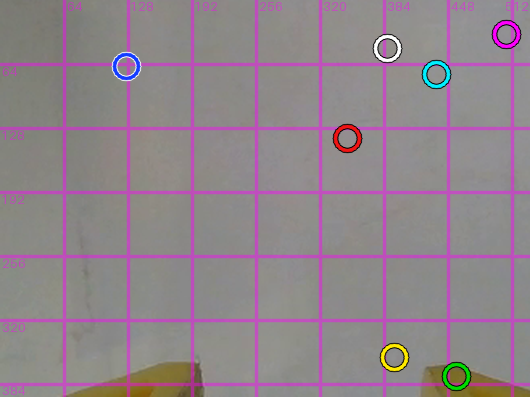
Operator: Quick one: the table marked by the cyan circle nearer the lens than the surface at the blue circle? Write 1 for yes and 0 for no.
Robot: 1
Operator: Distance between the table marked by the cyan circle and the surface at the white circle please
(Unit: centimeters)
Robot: The actual distance between the table marked by the cyan circle and the surface at the white circle is close to 3cm.
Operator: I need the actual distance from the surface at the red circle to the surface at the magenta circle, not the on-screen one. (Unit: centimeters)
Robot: The Euclidean distance from the surface at the red circle to the surface at the magenta circle measures 9cm.
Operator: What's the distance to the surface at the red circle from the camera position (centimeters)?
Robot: The distance between the lens and the surface at the red circle is 29cm.
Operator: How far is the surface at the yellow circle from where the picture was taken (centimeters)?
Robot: The depth of the surface at the yellow circle is 28cm.
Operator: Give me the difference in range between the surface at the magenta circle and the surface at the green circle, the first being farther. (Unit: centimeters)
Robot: Depth-wise, the surface at the magenta circle exceeds the surface at the green circle by 15cm.
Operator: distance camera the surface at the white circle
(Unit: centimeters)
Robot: From the lens, the surface at the white circle is about 27cm away.
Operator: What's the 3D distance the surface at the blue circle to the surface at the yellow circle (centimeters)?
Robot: Between the surface at the blue circle and the surface at the yellow circle, the distance is 25cm.
